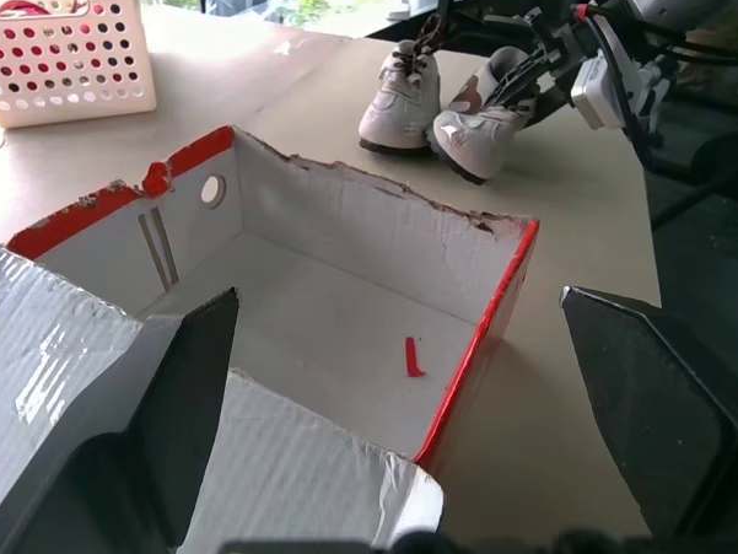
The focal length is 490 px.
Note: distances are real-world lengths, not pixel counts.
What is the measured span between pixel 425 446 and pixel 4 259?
0.495 feet

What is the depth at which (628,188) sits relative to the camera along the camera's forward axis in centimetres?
40.5

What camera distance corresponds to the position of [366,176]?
0.852 ft

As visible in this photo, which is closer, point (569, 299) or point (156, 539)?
point (156, 539)

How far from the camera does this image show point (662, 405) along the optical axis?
2.85 inches

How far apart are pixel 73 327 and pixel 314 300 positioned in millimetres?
151

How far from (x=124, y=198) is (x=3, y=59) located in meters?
0.247

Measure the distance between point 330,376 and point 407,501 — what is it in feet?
0.468

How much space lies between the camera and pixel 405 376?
247 mm

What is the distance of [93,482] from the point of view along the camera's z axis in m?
0.059

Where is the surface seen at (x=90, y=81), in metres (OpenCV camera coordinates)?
(-0.233, -0.164, 0.397)

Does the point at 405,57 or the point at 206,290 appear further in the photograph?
the point at 405,57

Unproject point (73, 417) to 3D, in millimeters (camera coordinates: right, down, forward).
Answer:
(-39, 18, 62)

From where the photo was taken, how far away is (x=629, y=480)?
3.11 inches

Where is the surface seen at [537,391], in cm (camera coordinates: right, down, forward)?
(8.6, 5.9, 24.6)

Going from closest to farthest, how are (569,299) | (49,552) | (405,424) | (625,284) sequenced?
(49,552)
(569,299)
(405,424)
(625,284)

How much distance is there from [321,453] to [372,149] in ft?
1.136

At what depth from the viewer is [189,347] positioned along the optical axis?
78mm

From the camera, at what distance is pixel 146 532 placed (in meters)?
0.067

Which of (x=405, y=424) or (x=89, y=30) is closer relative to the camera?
(x=405, y=424)

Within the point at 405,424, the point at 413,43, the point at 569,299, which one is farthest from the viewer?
the point at 413,43

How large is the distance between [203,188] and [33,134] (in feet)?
0.754

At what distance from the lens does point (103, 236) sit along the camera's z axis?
236 millimetres
